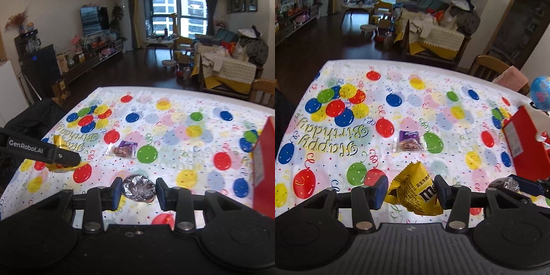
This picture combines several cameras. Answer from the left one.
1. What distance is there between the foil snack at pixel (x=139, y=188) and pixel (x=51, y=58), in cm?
approx. 243.1 cm
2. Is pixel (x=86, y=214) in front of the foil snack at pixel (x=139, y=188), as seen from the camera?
yep
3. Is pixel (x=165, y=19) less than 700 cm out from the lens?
yep
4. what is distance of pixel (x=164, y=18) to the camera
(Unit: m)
approx. 3.685 m
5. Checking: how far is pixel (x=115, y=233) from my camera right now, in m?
approx. 0.052 m
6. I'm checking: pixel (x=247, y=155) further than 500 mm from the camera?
nope
